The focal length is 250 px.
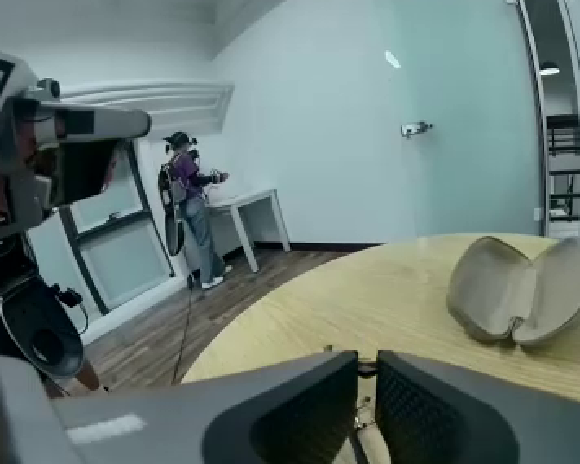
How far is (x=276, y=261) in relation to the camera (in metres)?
2.73

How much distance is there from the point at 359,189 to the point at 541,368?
1.94 metres

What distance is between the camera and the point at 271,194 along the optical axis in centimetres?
271.0

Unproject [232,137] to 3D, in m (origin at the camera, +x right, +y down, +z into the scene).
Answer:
(-0.731, -1.126, 2.980)

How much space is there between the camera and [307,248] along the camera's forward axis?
2713 millimetres

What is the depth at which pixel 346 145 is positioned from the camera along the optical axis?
6.229ft

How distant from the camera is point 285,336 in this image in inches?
11.76

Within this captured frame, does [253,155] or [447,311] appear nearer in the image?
[447,311]

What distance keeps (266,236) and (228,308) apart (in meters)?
1.25

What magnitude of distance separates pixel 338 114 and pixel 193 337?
204.3cm

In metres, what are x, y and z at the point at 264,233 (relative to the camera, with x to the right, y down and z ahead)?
(-0.314, 0.020, 3.143)

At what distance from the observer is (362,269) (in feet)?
1.32

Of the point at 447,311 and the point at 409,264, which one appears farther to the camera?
the point at 409,264

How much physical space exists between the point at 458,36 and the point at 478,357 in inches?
68.85

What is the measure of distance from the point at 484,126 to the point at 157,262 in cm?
347.5

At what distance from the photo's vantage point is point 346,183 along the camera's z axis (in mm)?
2034

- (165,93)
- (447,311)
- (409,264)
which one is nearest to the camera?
(447,311)

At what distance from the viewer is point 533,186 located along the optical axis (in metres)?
0.99

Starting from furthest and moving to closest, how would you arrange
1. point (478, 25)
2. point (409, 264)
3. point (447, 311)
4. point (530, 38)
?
point (478, 25), point (530, 38), point (409, 264), point (447, 311)

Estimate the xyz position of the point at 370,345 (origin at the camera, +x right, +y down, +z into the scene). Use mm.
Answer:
(78, 120, 232)

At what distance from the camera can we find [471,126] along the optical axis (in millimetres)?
1158

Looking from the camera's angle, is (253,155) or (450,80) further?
(253,155)

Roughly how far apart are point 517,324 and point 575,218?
191.6cm
